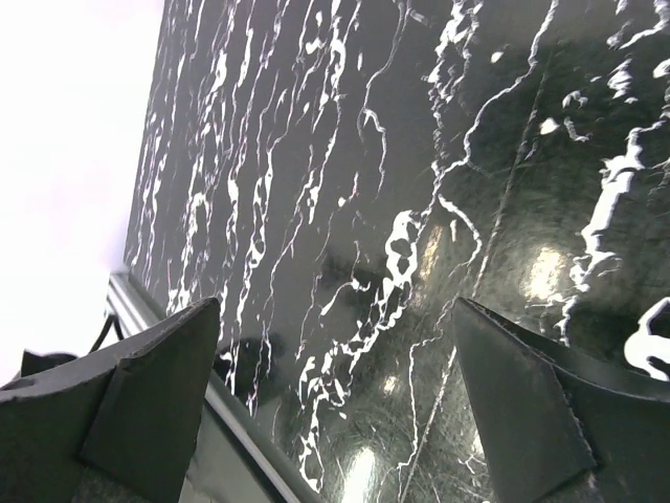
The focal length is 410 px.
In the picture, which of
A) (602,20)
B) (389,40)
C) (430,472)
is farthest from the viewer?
(389,40)

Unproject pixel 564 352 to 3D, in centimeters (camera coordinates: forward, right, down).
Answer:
(9.4, 5.2, 2.2)

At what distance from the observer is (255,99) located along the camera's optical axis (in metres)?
0.376

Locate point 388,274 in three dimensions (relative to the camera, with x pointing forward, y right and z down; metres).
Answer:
(0.246, 0.030, 0.011)

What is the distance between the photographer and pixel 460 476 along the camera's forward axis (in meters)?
0.204

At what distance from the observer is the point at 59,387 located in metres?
0.072

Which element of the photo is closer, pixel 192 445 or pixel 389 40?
pixel 192 445

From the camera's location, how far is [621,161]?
0.529 feet

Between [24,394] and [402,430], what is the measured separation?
7.97 inches

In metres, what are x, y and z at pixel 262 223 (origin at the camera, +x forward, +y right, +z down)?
(0.354, -0.066, -0.028)

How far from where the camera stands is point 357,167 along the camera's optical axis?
0.272 meters

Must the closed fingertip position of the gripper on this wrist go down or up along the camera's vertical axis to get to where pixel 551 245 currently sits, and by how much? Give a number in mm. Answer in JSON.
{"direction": "up", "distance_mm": 24}

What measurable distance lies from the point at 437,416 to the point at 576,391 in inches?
6.10

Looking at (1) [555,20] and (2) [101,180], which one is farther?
(2) [101,180]

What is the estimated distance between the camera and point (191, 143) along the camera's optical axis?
0.481 meters

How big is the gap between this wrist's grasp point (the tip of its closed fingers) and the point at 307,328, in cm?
15.7

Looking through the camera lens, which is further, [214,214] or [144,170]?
[144,170]

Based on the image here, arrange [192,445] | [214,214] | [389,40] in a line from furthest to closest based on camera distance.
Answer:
1. [214,214]
2. [389,40]
3. [192,445]

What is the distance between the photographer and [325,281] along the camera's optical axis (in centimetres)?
28.9

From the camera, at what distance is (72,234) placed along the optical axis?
64.3 centimetres

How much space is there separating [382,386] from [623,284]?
0.138 metres

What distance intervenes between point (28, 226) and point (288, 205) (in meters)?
0.506

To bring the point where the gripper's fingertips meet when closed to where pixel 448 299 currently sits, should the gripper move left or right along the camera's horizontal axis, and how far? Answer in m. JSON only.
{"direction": "right", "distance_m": 0.059}

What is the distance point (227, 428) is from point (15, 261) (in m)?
0.472

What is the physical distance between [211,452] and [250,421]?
0.078m

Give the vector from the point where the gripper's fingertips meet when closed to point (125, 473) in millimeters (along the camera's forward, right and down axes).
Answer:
(-64, -43, 26)

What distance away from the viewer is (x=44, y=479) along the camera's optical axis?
0.064 meters
